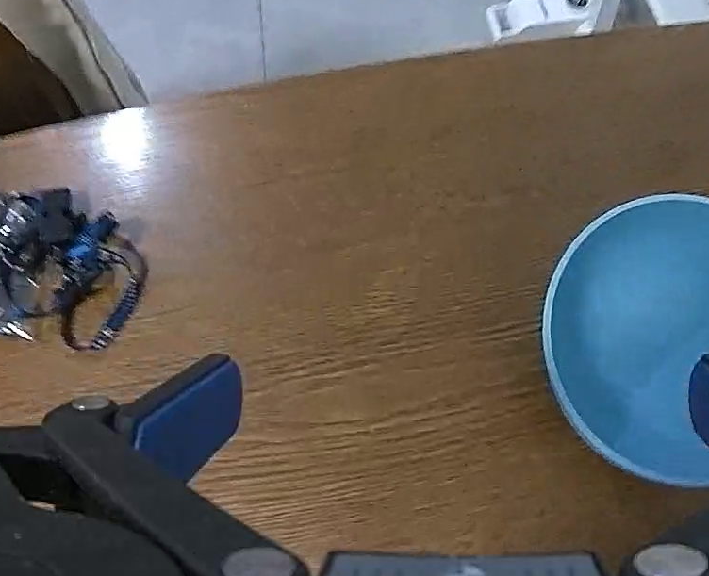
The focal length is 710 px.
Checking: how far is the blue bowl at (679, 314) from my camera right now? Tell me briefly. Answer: About 0.369 meters.
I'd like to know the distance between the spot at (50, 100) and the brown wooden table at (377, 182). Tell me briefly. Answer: The distance is about 0.371 meters.
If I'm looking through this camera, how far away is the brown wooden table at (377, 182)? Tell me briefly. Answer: Roughly 0.434 meters from the viewpoint.
